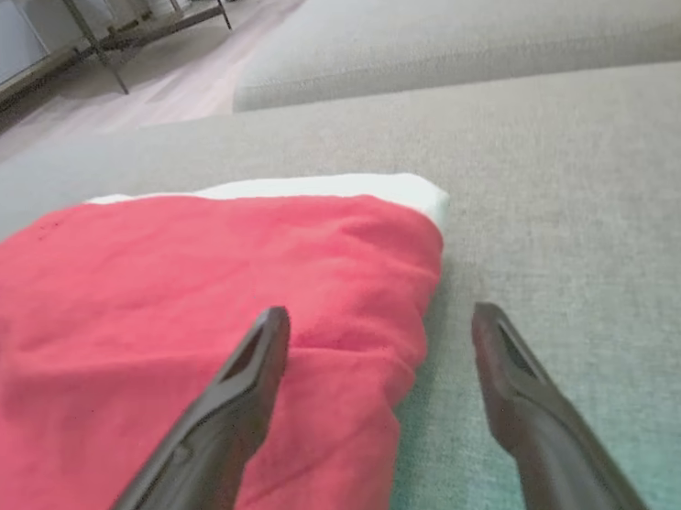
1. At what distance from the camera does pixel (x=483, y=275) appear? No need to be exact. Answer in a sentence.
Seen from the camera, pixel (x=483, y=275) lies at a depth of 16 cm.
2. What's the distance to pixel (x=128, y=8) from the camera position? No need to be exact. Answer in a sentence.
From where the picture was taken, pixel (x=128, y=8) is about 294 cm away.
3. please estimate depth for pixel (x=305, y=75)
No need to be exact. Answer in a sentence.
From the look of it, pixel (x=305, y=75) is 54 cm from the camera.
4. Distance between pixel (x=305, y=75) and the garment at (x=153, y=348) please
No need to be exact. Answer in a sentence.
Taking depth into account, pixel (x=305, y=75) and the garment at (x=153, y=348) are 48 cm apart.
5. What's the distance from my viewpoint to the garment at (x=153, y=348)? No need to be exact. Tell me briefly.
The depth of the garment at (x=153, y=348) is 12 cm.
